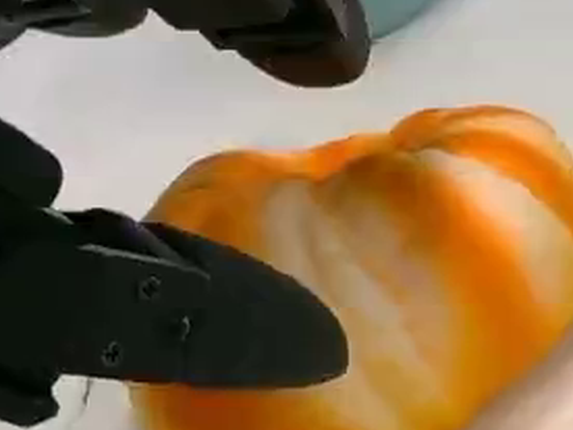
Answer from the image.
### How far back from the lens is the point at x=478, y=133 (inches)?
6.5 inches

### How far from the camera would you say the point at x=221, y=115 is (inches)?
11.6 inches

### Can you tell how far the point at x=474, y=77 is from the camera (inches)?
9.7 inches

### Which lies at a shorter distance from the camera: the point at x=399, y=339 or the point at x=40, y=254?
the point at x=40, y=254

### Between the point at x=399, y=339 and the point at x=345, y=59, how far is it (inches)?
2.0 inches

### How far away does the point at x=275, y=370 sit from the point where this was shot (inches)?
4.8 inches

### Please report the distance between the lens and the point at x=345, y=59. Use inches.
5.9 inches

